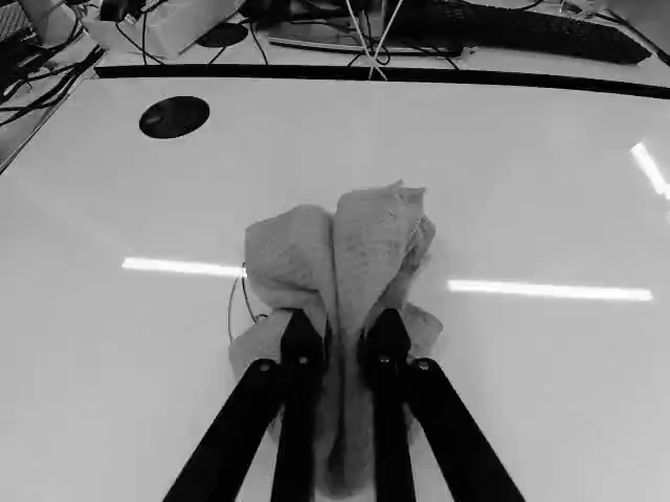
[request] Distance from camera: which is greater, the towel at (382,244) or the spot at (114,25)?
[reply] The spot at (114,25).
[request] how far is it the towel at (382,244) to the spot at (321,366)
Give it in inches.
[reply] 3.3 inches.
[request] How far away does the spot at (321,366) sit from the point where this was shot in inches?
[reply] 4.8 inches.
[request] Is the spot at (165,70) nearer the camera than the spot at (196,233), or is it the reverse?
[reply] The spot at (196,233).
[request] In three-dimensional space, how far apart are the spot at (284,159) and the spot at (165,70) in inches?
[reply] 11.1 inches.
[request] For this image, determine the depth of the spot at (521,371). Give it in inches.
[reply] 7.3 inches.
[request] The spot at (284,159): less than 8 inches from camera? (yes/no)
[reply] No.
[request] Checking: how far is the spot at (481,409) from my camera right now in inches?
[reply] 6.8 inches.
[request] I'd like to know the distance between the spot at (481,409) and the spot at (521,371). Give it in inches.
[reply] 1.7 inches.
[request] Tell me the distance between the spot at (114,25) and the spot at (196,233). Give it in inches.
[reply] 15.9 inches.
